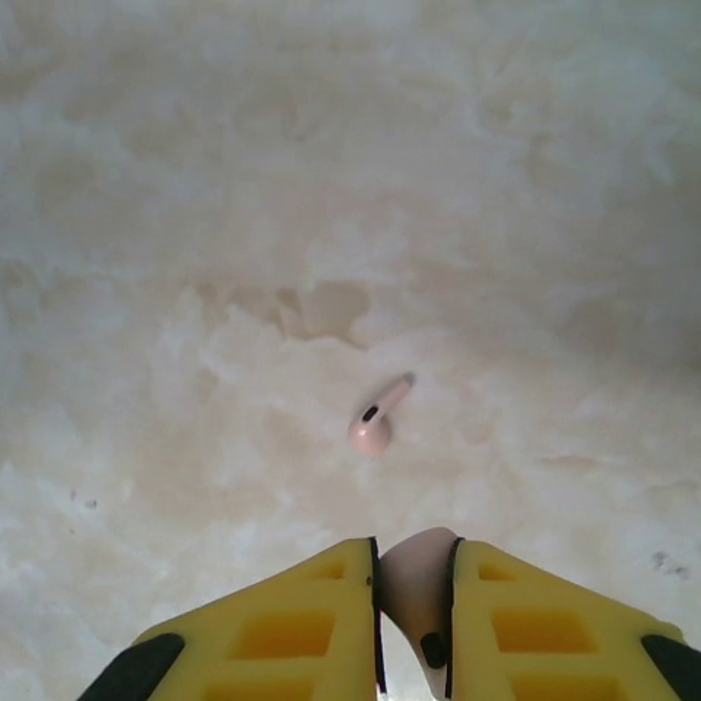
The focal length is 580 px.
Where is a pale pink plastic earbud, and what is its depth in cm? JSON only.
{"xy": [368, 431], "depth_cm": 22.6}
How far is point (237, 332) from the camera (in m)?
0.241
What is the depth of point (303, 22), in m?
0.252
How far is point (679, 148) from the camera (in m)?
0.224
